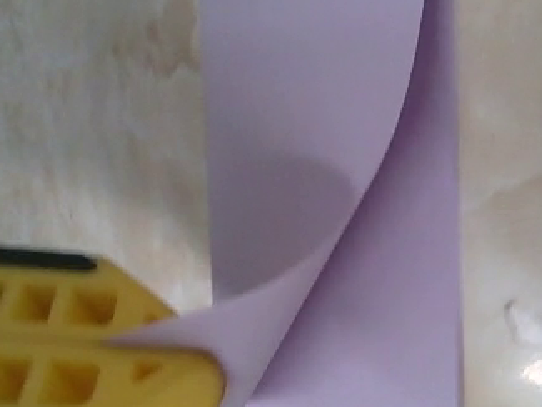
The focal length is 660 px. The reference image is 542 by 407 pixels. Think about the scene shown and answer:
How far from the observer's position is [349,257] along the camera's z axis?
0.165 m

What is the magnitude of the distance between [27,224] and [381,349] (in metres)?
0.333

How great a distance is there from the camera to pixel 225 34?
0.663 feet

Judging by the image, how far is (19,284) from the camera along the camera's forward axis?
0.150 metres

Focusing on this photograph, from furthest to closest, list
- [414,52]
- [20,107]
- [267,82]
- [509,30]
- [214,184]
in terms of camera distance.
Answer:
[20,107] > [214,184] > [267,82] > [414,52] > [509,30]

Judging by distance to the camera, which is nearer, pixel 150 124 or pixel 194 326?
pixel 194 326

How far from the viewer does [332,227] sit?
0.170 metres

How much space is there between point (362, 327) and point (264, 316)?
31 mm

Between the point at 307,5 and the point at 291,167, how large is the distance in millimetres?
43

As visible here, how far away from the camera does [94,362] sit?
0.137 meters

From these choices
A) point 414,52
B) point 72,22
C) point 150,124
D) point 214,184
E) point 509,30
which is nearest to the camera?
point 509,30

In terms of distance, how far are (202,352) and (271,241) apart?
5.9 centimetres

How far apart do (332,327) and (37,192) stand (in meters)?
0.282

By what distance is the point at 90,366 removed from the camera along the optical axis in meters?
0.137

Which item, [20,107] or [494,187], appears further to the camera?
[20,107]

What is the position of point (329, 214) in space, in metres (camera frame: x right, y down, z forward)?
(0.015, 0.003, 0.170)

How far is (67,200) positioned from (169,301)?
12.1 centimetres

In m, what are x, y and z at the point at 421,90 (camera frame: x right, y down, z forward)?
(0.032, -0.024, 0.138)

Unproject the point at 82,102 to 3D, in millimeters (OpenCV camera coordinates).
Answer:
(-86, -47, 318)

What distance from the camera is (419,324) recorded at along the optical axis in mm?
147

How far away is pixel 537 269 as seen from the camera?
0.386 ft

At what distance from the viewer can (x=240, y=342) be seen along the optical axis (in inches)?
5.71

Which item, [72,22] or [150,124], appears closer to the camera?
[150,124]
